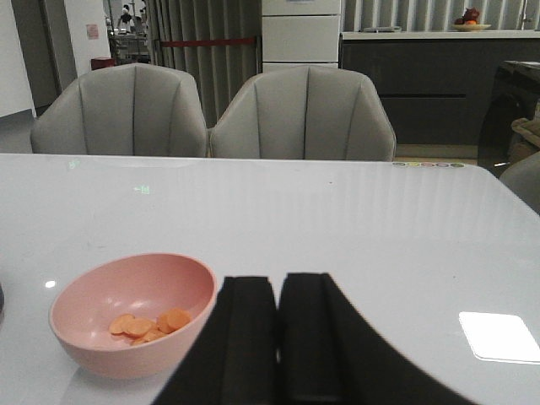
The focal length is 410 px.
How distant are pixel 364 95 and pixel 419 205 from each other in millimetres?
504

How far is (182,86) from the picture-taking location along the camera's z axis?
1.177 m

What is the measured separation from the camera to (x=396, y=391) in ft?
0.224

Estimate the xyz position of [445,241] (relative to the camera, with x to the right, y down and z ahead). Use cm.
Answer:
(23.6, 6.5, 55.4)

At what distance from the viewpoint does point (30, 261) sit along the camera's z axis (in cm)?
52.3

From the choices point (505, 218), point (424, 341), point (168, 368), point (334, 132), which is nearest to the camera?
point (168, 368)

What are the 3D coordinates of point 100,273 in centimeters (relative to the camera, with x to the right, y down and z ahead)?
(-15.7, 7.6, 39.2)

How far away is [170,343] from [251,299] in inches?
9.04

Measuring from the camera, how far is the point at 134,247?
0.550 m

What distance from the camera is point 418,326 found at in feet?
1.309

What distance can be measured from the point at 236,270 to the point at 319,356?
41.5cm

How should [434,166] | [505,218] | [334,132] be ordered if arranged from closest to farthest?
[505,218] → [434,166] → [334,132]

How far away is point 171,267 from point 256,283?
1.043ft

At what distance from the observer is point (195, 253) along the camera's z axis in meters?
0.531

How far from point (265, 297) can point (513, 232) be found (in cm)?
57.7

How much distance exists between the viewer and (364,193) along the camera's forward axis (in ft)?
2.325

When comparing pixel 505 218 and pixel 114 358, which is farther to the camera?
pixel 505 218

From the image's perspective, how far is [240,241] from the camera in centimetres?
55.8

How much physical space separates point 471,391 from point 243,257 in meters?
0.280

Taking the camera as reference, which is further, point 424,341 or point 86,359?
point 424,341

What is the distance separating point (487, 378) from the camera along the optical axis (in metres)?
0.339

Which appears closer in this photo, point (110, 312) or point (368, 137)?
point (110, 312)

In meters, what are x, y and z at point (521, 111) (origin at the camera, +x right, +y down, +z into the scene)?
(1.047, -0.333, 1.728)
